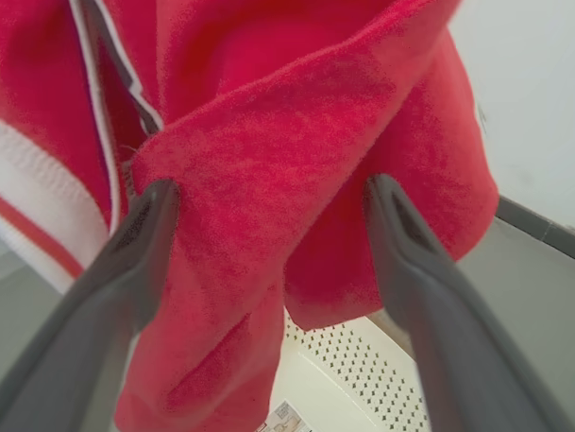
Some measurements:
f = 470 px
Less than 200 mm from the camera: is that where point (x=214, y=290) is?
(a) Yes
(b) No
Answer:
a
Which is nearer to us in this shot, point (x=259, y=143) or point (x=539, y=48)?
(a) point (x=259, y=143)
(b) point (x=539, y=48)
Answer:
a
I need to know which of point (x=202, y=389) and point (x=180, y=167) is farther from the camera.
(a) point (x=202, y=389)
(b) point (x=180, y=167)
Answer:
a
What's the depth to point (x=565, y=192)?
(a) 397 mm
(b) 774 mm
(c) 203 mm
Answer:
b
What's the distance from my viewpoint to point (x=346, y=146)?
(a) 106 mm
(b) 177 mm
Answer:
a
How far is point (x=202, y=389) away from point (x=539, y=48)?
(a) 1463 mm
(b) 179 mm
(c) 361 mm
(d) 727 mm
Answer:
d
